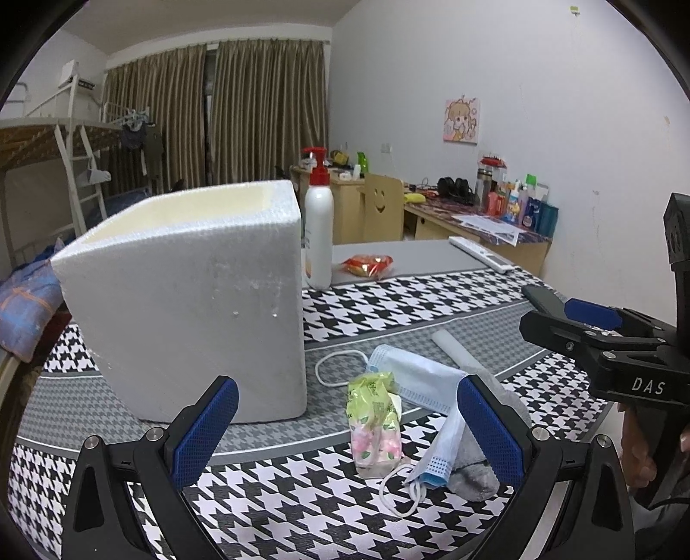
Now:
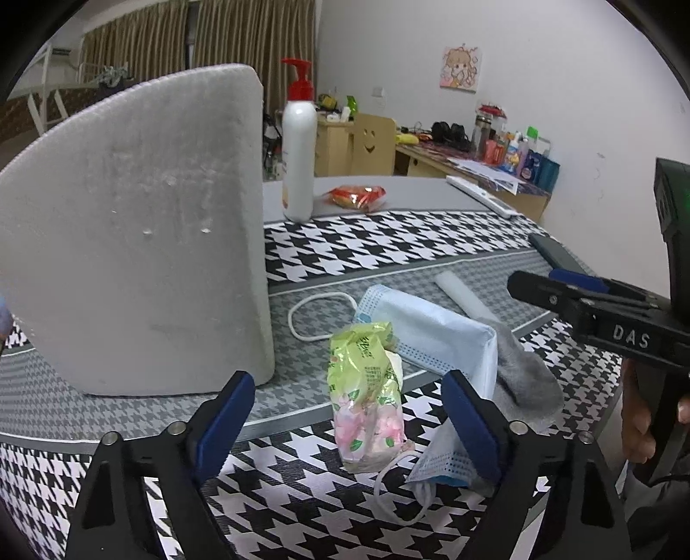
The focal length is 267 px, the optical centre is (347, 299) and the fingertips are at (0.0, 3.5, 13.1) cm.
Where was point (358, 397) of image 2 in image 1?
[367, 421]
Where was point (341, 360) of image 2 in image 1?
[356, 398]
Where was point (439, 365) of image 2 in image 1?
[430, 402]
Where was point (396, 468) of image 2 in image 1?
[395, 476]
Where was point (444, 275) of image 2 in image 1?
[439, 333]
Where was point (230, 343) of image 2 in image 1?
[281, 387]
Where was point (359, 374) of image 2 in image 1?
[368, 406]
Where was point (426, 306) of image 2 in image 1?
[419, 359]
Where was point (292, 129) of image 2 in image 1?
[313, 211]
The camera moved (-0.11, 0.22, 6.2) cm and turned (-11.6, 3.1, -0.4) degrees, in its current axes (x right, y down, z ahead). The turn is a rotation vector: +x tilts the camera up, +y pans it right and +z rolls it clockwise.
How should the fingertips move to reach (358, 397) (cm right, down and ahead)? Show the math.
Same point in image 1: (367, 421)
Lens distortion: too large to triangulate
Depth by eye ≈ 11.5 cm
Right of the camera ≈ 0.5 cm
Down from the camera ≈ 4.4 cm
Offset = (right, down, depth) − fingertips = (0.5, 4.4, 11.5) − (0.0, 3.5, 13.1) = (0.5, 0.9, -1.6) cm
Between the fingers? yes
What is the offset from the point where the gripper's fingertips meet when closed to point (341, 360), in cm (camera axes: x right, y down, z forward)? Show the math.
Same point in image 1: (356, 398)
Lens distortion: too large to triangulate
Depth by eye ≈ 12.8 cm
Right of the camera = (x − centre x) × depth ÷ focal length = (341 − 347) × 12.8 ÷ 267 = -0.3 cm
Down from the camera = (y − centre y) × depth ÷ focal length = (360 − 299) × 12.8 ÷ 267 = 2.9 cm
Offset = (right, down, depth) − fingertips = (-0.3, 2.9, 12.8) − (0.0, 3.5, 13.1) = (-0.3, -0.6, -0.3) cm
Between the fingers? yes
